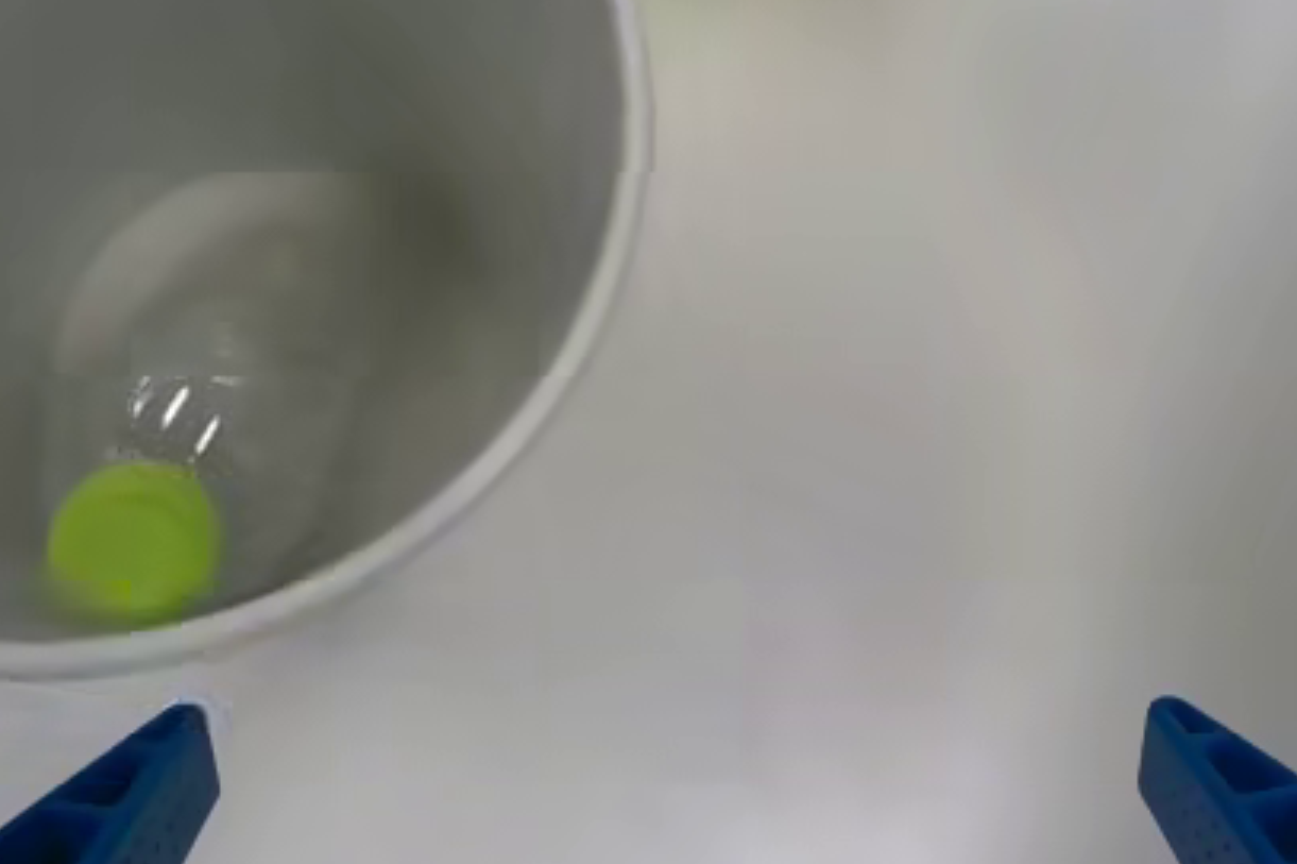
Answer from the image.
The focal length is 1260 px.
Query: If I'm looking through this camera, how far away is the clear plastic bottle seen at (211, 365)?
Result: It's roughly 44.3 cm from the lens.
